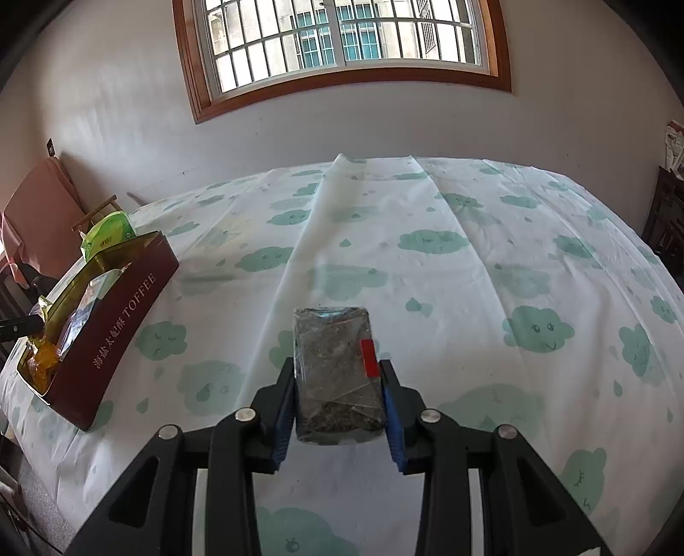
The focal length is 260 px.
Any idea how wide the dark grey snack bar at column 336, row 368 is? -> 0.03 m
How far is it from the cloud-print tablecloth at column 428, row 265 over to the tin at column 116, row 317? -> 0.29 m
